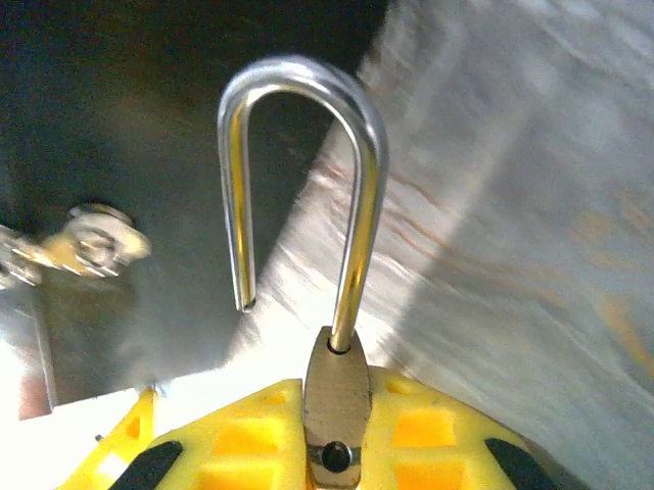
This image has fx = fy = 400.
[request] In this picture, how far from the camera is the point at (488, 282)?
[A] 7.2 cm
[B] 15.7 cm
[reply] A
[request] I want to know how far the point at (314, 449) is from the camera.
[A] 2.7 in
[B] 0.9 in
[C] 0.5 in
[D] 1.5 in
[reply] A
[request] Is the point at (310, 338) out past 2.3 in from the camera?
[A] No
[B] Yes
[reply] B
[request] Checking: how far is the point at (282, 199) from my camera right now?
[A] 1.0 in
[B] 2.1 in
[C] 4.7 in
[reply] C
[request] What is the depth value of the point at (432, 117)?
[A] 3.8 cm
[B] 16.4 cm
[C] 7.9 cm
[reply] C
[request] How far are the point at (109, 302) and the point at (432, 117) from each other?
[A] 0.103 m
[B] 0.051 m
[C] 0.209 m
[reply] A
